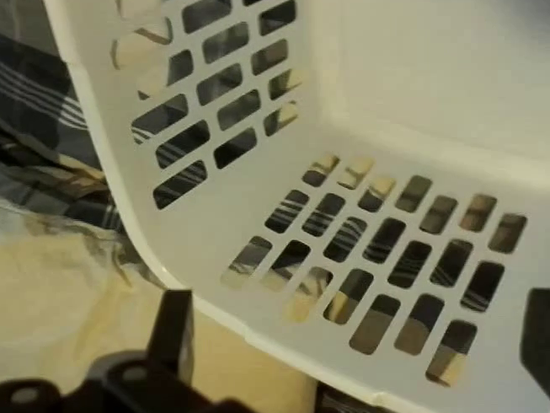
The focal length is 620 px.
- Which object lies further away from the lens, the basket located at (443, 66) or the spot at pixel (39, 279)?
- The spot at pixel (39, 279)
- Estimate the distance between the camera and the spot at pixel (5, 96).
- ~34 in
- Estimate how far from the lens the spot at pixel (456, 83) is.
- ~21 in
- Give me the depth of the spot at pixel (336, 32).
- ~23 in
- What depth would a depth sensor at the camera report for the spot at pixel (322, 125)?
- ~25 in
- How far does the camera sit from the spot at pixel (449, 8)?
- ~20 in
